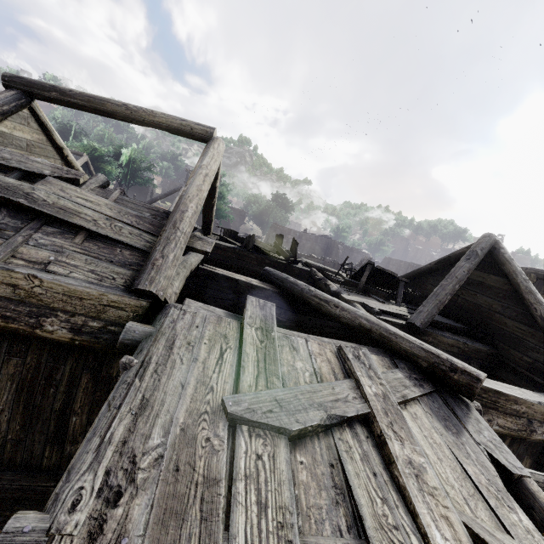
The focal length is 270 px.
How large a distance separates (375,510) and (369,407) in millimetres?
1042

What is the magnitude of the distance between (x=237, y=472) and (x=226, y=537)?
0.38m

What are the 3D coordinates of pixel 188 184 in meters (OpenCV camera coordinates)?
(-1.68, -1.74, 5.45)

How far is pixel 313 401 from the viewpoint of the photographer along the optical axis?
9.46 ft

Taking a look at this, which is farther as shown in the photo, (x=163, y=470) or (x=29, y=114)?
(x=29, y=114)

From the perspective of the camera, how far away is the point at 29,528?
1.53m

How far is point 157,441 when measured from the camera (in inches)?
84.0

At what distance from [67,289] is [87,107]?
5.74 metres

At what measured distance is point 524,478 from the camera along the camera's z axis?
3.12 meters

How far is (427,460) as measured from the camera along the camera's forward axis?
8.98 ft

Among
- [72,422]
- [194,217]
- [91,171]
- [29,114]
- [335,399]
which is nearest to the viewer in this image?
[335,399]

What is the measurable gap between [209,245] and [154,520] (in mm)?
3993

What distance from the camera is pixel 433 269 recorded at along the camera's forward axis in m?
11.0

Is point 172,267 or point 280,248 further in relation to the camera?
point 280,248

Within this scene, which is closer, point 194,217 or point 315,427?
point 315,427

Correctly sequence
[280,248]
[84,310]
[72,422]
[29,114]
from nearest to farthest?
[84,310]
[72,422]
[29,114]
[280,248]

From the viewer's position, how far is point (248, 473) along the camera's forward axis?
6.90 ft

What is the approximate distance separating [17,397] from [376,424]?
182 inches

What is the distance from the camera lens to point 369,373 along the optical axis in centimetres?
366

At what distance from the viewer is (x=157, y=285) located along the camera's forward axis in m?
3.73

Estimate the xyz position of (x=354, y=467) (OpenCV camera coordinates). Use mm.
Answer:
(734, 1753, 2434)

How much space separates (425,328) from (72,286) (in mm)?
7685

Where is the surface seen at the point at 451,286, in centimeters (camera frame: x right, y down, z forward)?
(508, 40, 768)
